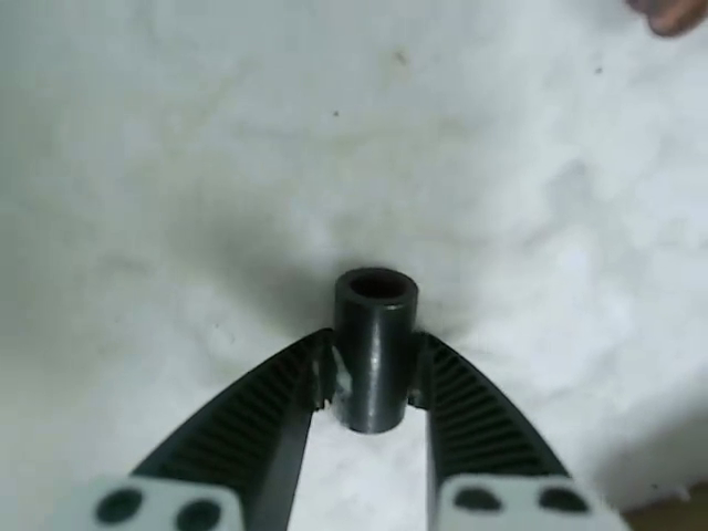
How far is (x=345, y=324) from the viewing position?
0.104m

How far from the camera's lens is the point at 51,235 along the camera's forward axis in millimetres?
110

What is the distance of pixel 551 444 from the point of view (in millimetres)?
127

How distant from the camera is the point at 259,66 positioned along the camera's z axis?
9.3cm

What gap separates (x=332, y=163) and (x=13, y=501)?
0.141 meters

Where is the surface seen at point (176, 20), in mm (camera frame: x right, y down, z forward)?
(-34, -44, 90)

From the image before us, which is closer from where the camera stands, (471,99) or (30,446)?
(471,99)

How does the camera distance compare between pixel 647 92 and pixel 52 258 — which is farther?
pixel 52 258

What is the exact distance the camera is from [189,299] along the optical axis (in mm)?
114

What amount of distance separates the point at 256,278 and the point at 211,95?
0.039 m

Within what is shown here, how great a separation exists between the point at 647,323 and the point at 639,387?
18mm

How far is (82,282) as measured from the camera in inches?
4.49

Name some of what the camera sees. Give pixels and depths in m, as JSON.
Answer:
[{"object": "black sleeve", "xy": [375, 321], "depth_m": 0.100}]

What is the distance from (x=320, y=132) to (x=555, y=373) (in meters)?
0.077

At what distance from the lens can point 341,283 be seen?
0.105 m

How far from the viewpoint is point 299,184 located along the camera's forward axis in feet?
0.334

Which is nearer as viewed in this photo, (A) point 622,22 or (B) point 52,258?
(A) point 622,22

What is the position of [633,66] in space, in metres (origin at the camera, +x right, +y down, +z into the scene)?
(0.048, -0.036, 0.089)
